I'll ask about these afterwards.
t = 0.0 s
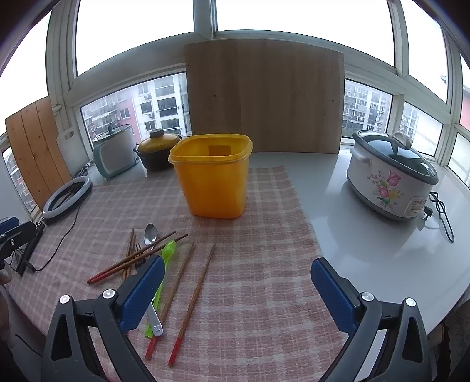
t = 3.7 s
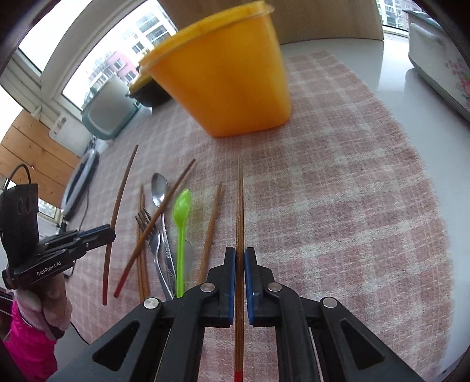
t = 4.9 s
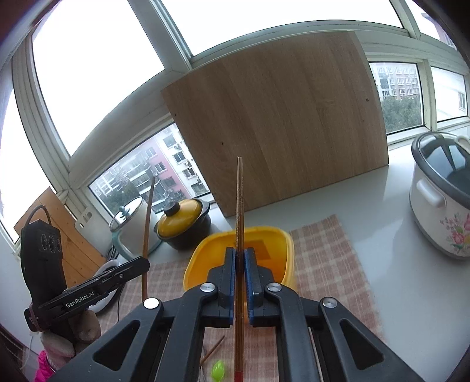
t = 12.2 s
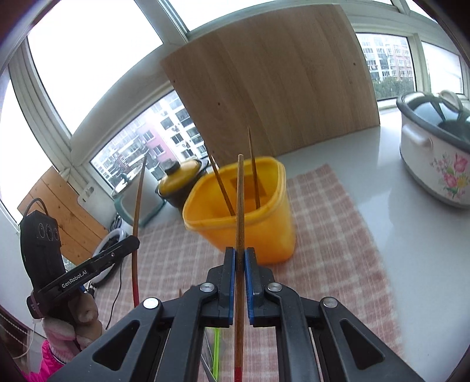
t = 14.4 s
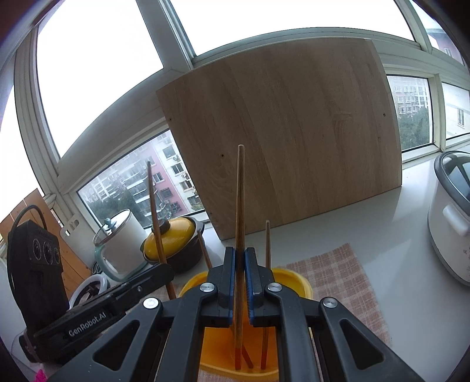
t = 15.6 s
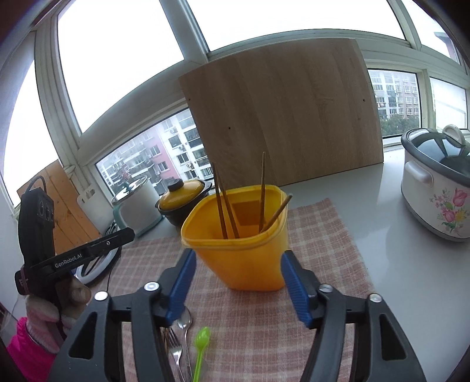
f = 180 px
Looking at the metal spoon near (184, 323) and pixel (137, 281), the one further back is pixel (137, 281).
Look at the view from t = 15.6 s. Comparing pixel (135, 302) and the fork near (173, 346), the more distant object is the fork near (173, 346).
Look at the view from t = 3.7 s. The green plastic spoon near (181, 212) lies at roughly 17.7 cm from the camera.
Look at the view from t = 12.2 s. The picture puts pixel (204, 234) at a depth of 24.0 cm.
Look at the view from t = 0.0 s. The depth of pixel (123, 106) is 59.7 cm.
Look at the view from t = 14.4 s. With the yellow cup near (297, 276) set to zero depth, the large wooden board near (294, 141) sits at 19.2 cm.
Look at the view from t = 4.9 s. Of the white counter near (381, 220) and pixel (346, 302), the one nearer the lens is pixel (346, 302).
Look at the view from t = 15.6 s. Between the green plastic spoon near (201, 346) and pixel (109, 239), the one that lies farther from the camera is the green plastic spoon near (201, 346).
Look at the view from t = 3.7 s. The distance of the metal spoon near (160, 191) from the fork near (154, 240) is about 6.6 cm.
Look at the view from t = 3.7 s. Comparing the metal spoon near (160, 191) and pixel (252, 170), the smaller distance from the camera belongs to pixel (252, 170).
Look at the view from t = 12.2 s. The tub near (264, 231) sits 21.2 cm from the camera.
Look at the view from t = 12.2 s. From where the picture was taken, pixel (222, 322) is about 6.6 cm away.
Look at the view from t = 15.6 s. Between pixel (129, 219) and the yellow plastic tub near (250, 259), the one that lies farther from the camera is pixel (129, 219).
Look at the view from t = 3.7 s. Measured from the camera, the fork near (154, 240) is 20.4 cm away.
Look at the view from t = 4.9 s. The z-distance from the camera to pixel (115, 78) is 37.9 cm.
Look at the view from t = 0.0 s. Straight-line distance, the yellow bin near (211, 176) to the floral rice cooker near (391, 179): 36.7 cm.
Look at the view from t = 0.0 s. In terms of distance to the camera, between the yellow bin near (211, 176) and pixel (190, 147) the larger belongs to pixel (190, 147).
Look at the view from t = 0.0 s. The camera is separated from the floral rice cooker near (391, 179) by 27.5 cm.
